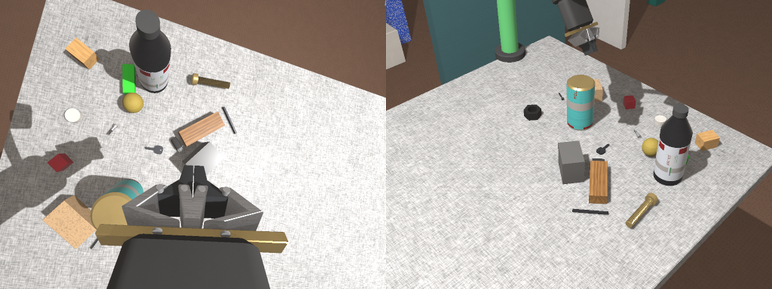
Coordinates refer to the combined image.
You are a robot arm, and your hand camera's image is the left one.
i need the depth for the plug near column 177, row 145
I need it in millimetres. A rough figure will do. Leave out the unit. Answer: 386
Determine whether the spot at column 114, row 217 is located at a distance greater than 100 mm from the camera. Yes or no? Answer: yes
Taking depth into account, what's the distance between the ball near column 133, row 102 and the bottle near column 150, row 52, in millimetres? A rough figure will do. Leave out the unit. Answer: 124
Which is the closer of the two, the block near column 204, row 157 or the bottle near column 150, row 52? Answer: bottle
Between the spot at column 185, row 116 and the ball near column 133, row 102, which is further from where the shot was taken? Answer: spot at column 185, row 116
The key near column 155, row 149 — depth, in millimetres? A rough figure will do. Leave out the unit. Answer: 386
I want to know how far the can near column 114, row 202 is from the camera. I need it in millimetres. A rough figure will do. Leave out the unit. Answer: 257
what is distance of the bolt near column 112, row 129 to the camera
I need it in millimetres. A rough figure will do. Leave out the unit. Answer: 366
